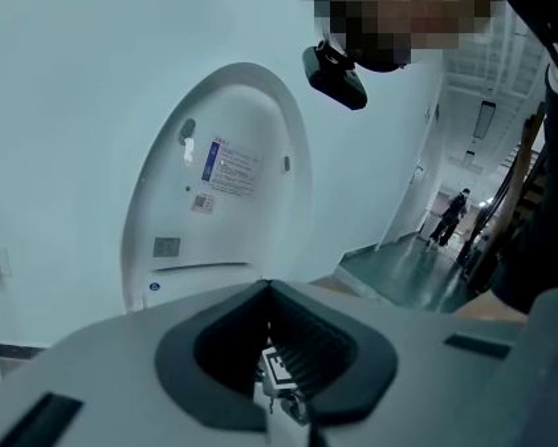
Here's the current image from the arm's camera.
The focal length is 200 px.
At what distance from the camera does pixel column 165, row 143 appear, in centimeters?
approximately 28.3 cm
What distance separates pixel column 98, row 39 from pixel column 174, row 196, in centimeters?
approximately 30.5 cm
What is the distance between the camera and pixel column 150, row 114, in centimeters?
approximately 27.6 cm
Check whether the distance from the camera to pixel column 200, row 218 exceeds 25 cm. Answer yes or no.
yes
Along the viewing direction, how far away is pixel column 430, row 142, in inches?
approximately 76.9 in
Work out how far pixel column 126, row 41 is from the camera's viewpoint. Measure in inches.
approximately 7.4 in
